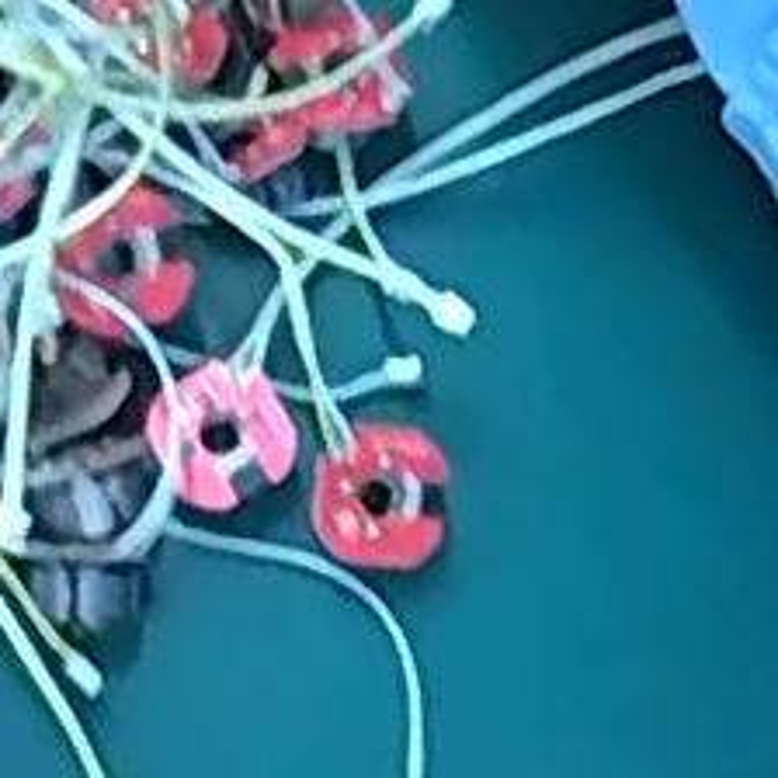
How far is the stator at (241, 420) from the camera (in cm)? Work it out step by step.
Edges: (208, 361), (278, 485)
True size ≈ 2.1 cm
Apparent size = √((278 - 208)² + (485 - 361)²) = 142 px
Focal length ≈ 2060 px
Distance = focal length × true size / apparent size = 2060 × 2.1 / 142 = 30.5 cm
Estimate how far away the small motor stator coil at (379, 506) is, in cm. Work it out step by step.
Edges: (379, 422), (379, 571)
True size ≈ 2.1 cm
Apparent size = 571 - 422 = 149 px
Distance = focal length × true size / apparent size = 2060 × 2.1 / 149 = 29.0 cm
